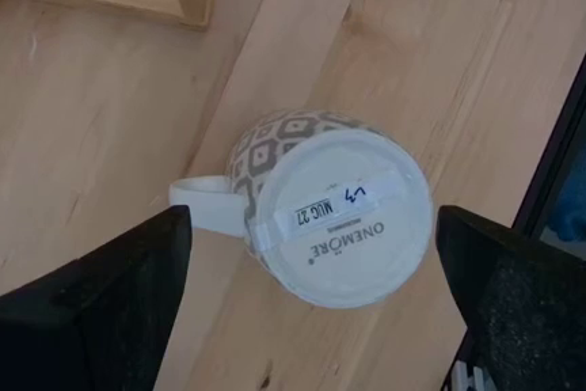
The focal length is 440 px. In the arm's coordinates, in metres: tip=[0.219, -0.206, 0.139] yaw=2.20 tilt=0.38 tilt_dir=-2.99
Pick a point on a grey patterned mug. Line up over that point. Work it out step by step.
Grey patterned mug: pixel (331, 209)
Spot straight below the gripper: (287, 205)
Error right in the image ≈ 0.015 m
Error up in the image ≈ -0.003 m
Image right, in the arm's axes = (cos(yaw), sin(yaw)) = (cos(2.20), sin(2.20)) = (-0.589, 0.808)
Image up, in the arm's axes = (-sin(yaw), cos(yaw)) = (-0.808, -0.589)
Move = error right * image right + error up * image up = 0.015 * (-0.589, 0.808) + (-0.003) * (-0.808, -0.589) = (-0.006, 0.014) m
New position = tip + move = (0.219, -0.206) + (-0.006, 0.014) = (0.213, -0.192) m
Distance to move = sqrt((-0.006)^2 + 0.014^2) = 0.015 m
Already lined up (within 0.02 m)? 0.015 < 0.02, so yes
